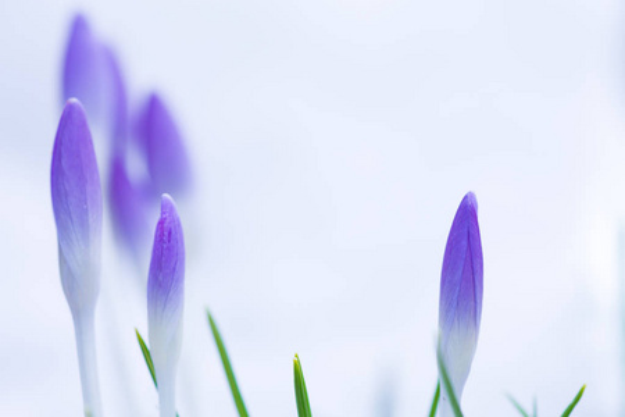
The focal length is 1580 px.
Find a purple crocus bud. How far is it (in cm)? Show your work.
Pixel: (129, 211)
Edge pixels: (115, 153), (143, 275)
Apparent span = √((143 - 115)² + (275 - 153)²) = 125 px
Real span ≈ 2.9 cm
Depth = focal length × real span / apparent span = 1580 × 2.9 / 125 = 36.7 cm
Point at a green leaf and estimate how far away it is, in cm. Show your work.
Pixel: (146, 356)
Edge pixels: (136, 330), (157, 385)
Apparent span = √((157 - 136)² + (385 - 330)²) = 59 px
Real span ≈ 1.3 cm
Depth = focal length × real span / apparent span = 1580 × 1.3 / 59 = 34.8 cm
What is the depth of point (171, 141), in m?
0.369
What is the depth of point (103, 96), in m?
0.361
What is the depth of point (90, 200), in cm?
31.0
